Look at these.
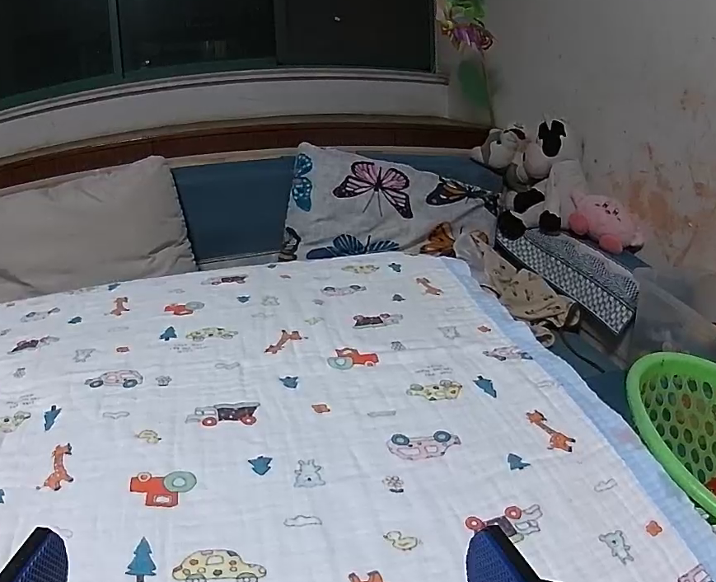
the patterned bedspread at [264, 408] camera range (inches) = 15
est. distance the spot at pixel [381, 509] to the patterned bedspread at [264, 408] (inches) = 5
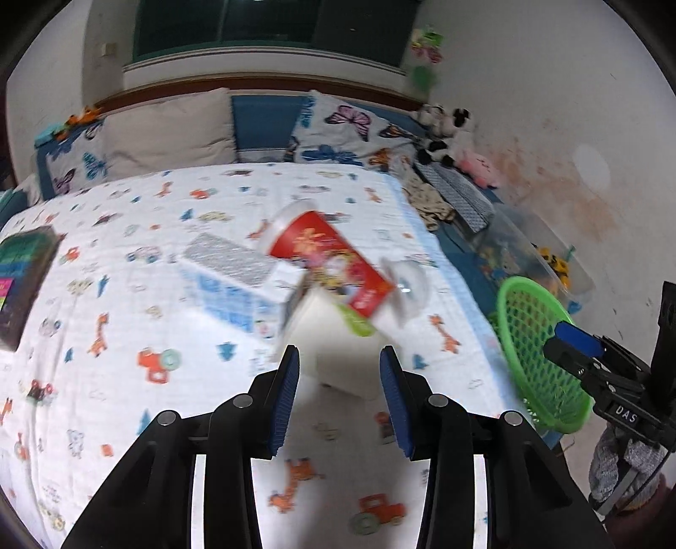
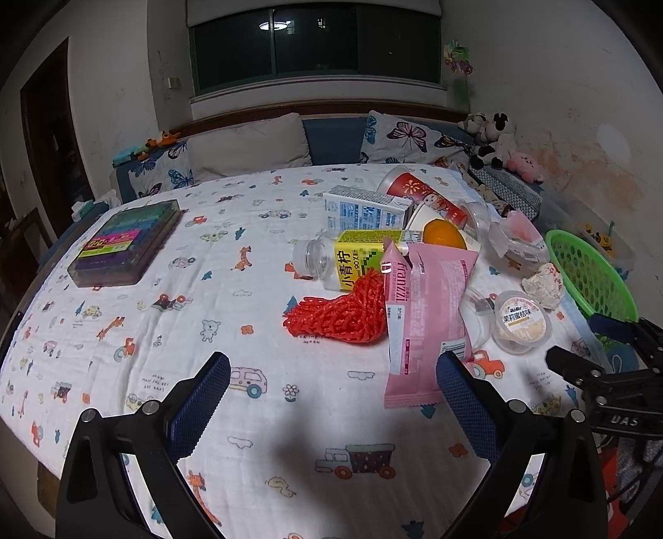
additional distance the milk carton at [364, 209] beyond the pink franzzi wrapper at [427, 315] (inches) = 5
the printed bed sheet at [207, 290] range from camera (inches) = 11
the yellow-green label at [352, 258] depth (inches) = 9
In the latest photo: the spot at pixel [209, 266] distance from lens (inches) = 13
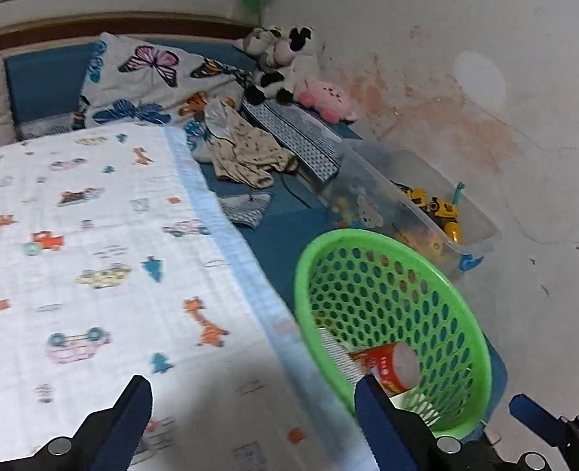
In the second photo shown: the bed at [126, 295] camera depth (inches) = 9
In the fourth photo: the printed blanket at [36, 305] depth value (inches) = 8
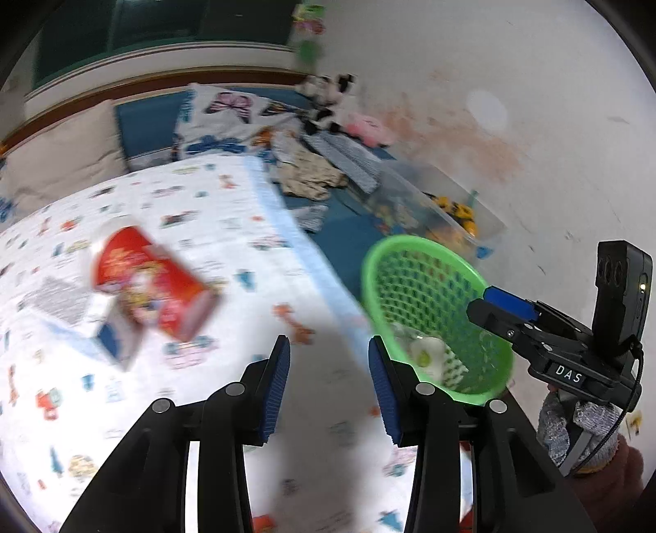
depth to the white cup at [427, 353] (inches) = 18
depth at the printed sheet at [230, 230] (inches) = 12
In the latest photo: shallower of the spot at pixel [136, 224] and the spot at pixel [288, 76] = spot at pixel [136, 224]
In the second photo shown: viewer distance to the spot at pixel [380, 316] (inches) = 11
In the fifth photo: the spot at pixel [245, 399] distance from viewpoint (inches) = 3
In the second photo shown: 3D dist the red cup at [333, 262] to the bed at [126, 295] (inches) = 9
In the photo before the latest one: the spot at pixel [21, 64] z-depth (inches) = 29
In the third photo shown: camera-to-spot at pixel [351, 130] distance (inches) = 45
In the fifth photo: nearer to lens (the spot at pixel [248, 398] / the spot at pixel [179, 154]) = spot at pixel [248, 398]
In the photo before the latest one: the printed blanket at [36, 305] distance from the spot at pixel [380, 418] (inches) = 11
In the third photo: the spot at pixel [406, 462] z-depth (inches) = 6
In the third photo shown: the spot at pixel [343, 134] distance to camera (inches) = 45
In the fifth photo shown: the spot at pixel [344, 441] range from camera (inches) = 7
